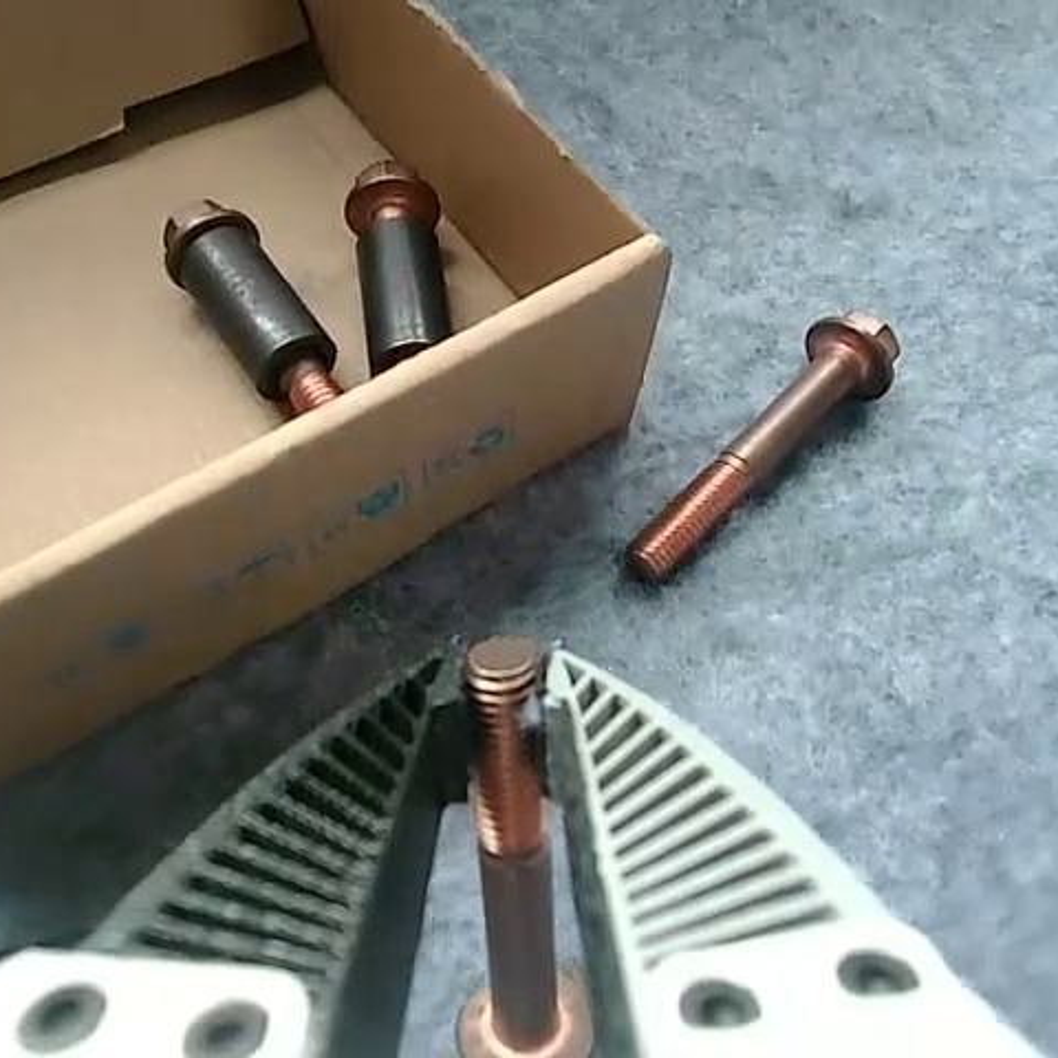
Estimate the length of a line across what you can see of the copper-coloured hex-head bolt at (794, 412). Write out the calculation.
Actual size ≈ 7.5 cm
Endpoints: (633, 574), (884, 323)
Size in the image = sqrt((884 - 633)^2 + (574 - 323)^2) = 355 px
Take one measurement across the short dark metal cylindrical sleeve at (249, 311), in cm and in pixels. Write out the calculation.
Actual size ≈ 1.7 cm
Endpoints: (219, 334), (287, 284)
Size in the image = sqrt((287 - 219)^2 + (334 - 284)^2) = 84 px
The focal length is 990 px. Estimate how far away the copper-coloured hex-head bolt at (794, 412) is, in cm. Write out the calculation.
Depth = focal length * actual size / size in the image = 990 * 7.5 / 355 = 20.9 cm
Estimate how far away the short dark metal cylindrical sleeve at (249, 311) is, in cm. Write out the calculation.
Depth = focal length * actual size / size in the image = 990 * 1.7 / 84 = 20.0 cm
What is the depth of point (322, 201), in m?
0.233
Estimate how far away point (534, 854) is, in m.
0.126
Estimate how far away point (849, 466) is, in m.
0.207
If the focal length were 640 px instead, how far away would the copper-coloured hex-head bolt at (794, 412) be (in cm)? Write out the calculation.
Depth = focal length * actual size / size in the image = 640 * 7.5 / 355 = 13.5 cm
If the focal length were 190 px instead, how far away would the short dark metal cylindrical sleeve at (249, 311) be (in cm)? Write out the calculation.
Depth = focal length * actual size / size in the image = 190 * 1.7 / 84 = 3.8 cm
